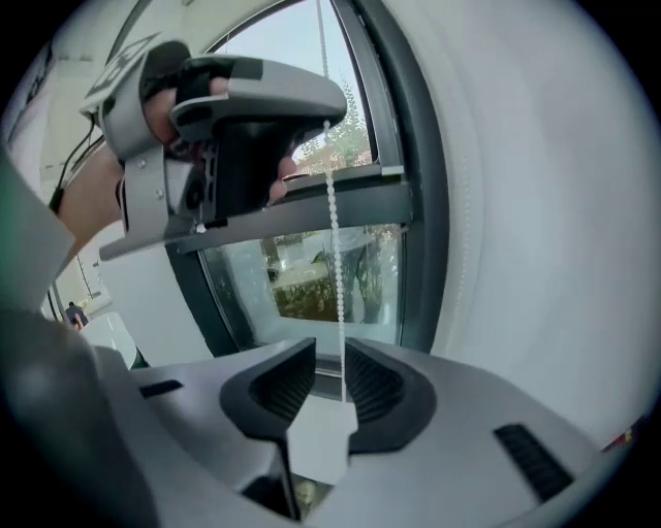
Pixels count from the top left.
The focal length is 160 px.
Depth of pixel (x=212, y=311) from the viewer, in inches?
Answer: 22.1 inches.
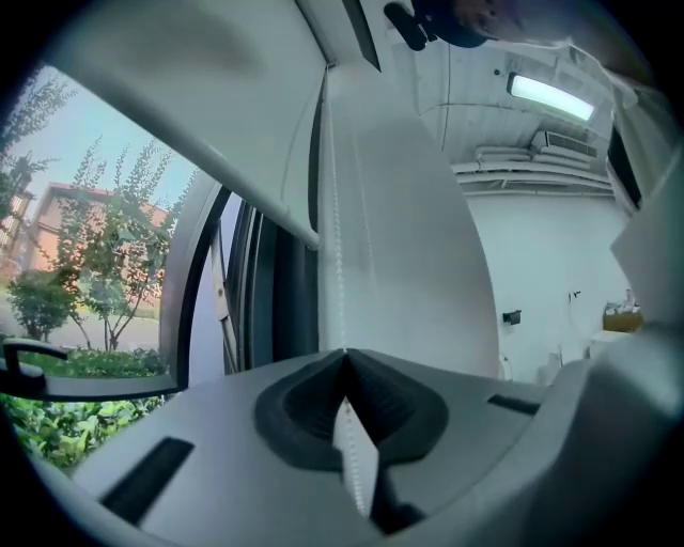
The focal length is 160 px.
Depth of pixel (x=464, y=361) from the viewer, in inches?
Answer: 5.7 inches.
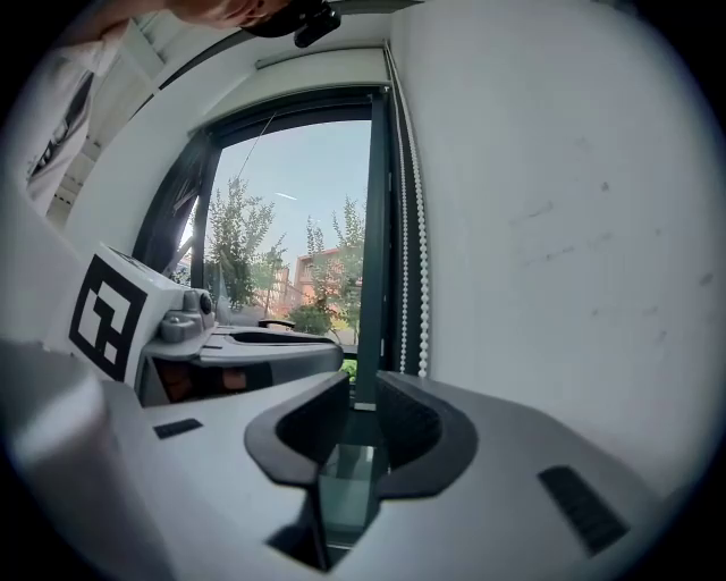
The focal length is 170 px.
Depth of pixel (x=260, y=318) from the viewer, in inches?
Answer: 19.4 inches.
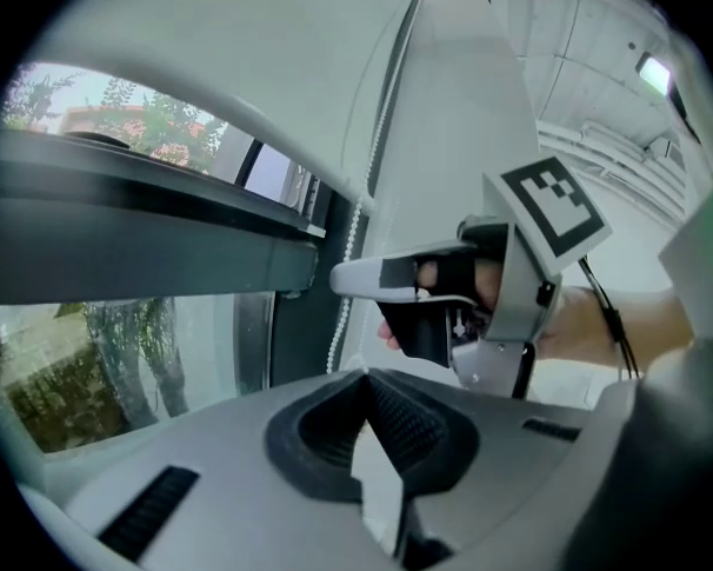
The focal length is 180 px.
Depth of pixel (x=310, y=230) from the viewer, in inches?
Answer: 8.0 inches.
